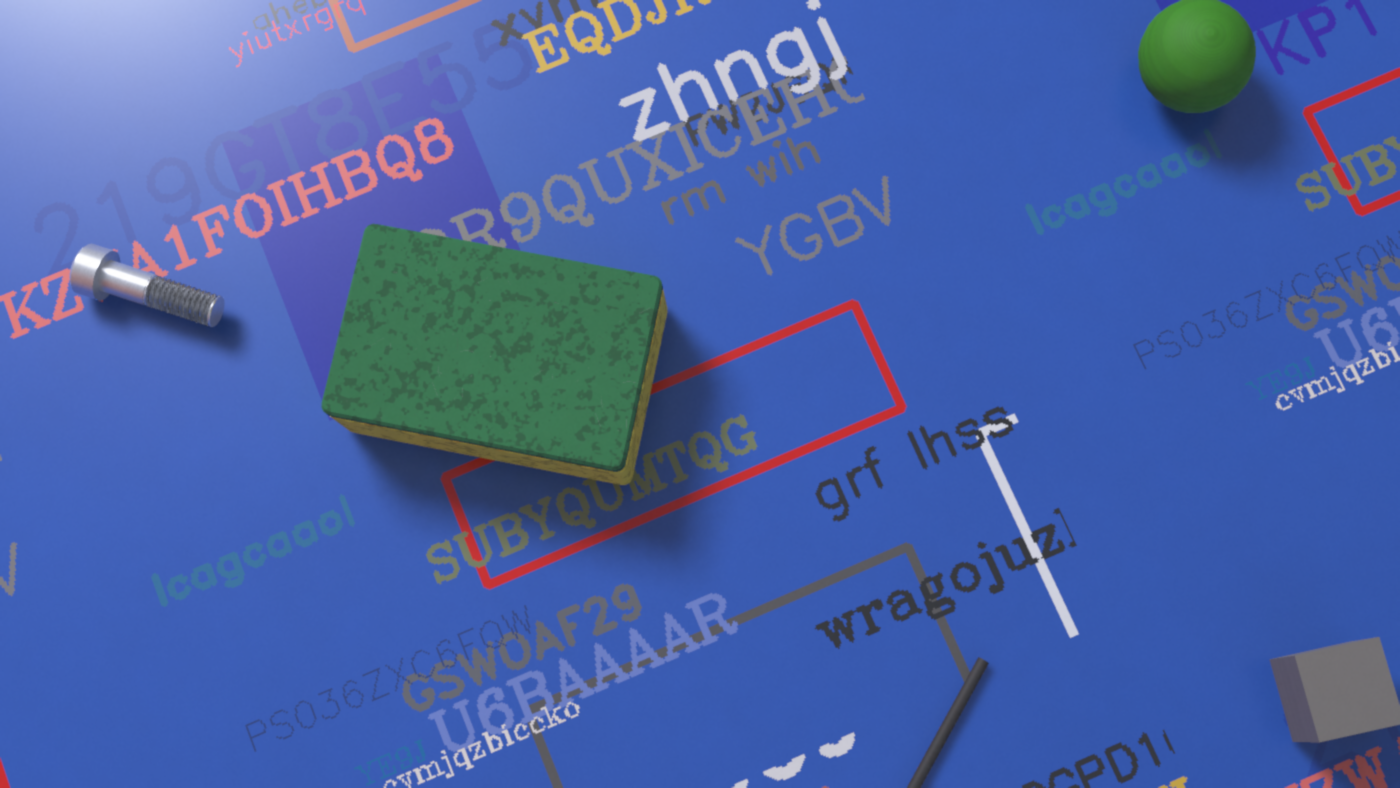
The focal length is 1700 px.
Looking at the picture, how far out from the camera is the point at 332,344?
1.999 ft

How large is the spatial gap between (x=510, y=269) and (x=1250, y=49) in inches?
10.40

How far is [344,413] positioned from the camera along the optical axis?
56.6cm

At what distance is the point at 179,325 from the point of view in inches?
24.12

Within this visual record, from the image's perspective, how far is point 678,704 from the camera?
58.0cm

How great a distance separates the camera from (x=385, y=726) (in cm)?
58.2

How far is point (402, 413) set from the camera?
565 mm

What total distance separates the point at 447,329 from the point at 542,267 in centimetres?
3.8

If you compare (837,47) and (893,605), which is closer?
(893,605)

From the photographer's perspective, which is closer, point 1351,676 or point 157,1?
point 1351,676

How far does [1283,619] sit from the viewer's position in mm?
578

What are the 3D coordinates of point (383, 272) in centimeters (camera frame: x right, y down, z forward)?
(-10.7, -4.1, 57.5)

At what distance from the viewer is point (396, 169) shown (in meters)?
0.621

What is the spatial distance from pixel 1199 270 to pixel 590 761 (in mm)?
273

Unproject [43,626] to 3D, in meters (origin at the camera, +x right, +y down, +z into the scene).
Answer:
(-0.228, 0.081, 0.593)

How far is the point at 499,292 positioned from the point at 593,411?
0.052m
